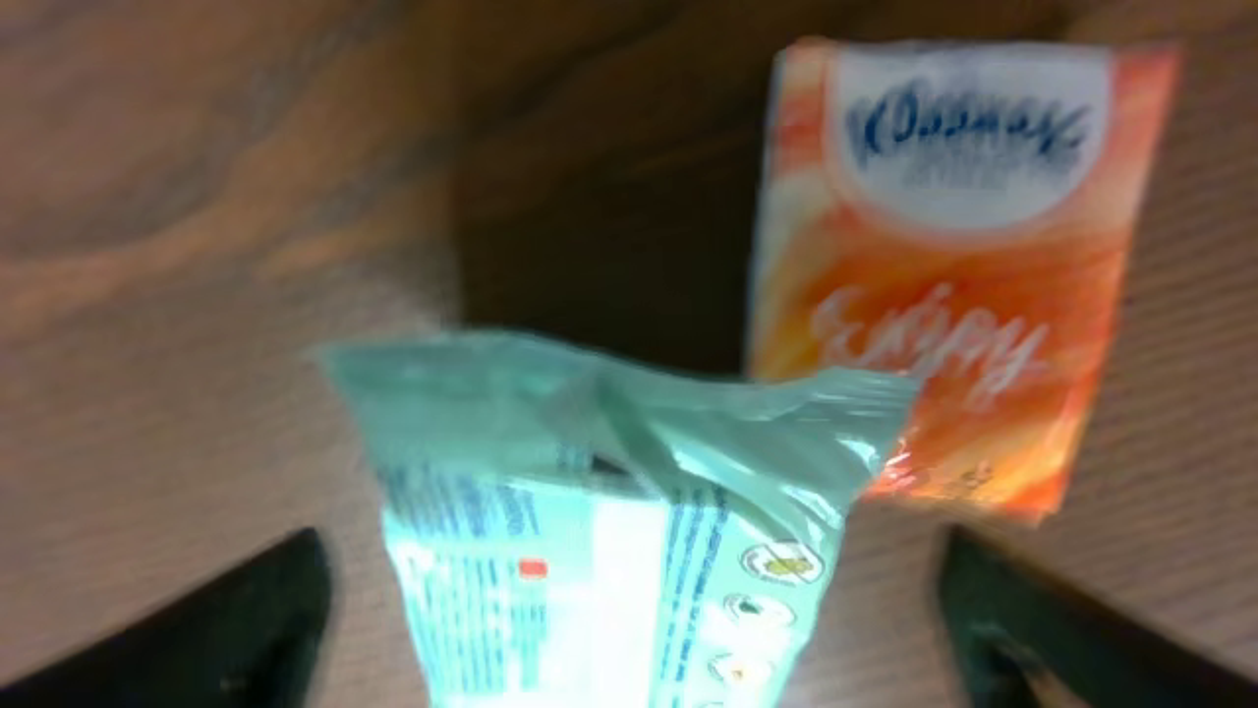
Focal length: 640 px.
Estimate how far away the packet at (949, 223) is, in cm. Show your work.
True size ≈ 6.6 cm
Endpoints: (903, 496), (980, 46)
Apparent size = √((980 - 903)² + (496 - 46)²) = 457 px
Distance = focal length × true size / apparent size = 640 × 6.6 / 457 = 9.2 cm
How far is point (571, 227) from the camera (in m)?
0.12
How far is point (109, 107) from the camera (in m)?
0.12
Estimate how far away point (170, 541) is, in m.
0.15
